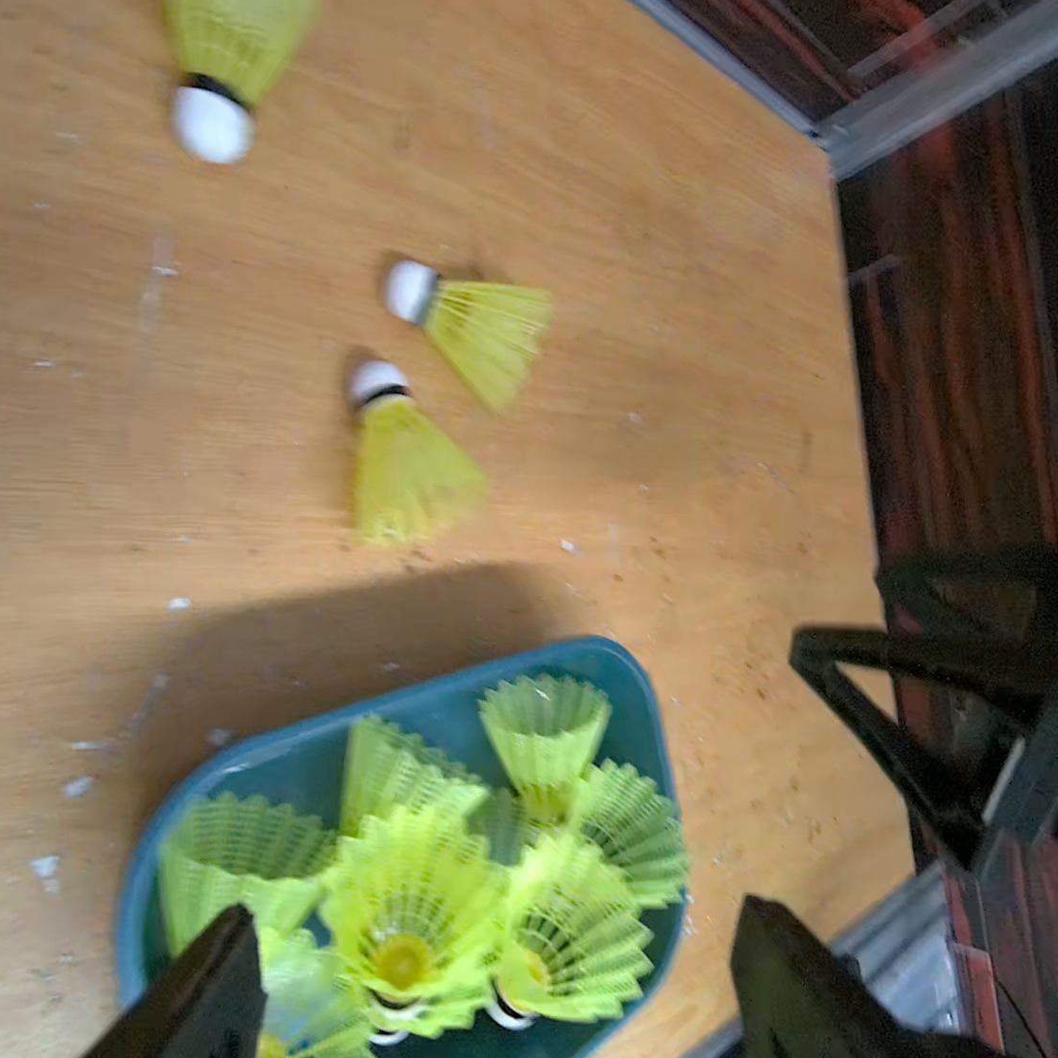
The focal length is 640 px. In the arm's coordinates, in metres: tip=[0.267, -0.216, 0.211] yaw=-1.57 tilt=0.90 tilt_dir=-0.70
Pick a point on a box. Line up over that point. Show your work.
Box: at (166, 834)
Where the gripper would land: (158, 783)
Gap right in the picture ≈ -0.011 m
Gap up in the picture ≈ -0.007 m
Picture right, in the arm's axes = (cos(yaw), sin(yaw)) = (cos(-1.57), sin(-1.57)) = (0.001, -1.000)
Picture up, in the arm's axes = (-sin(yaw), cos(yaw)) = (1.000, 0.001)
Move = gap right · picture right + gap up · picture up = -0.011 · (0.001, -1.000) + (-0.007) · (1.000, 0.001) = (-0.007, 0.011) m
Goal = tip + move = (0.267, -0.216) + (-0.007, 0.011) = (0.260, -0.205) m
Distance to move = √((-0.007)² + 0.011²) = 0.013 m
Lined up before moving (within 0.02 m)? 0.013 < 0.02, so yes
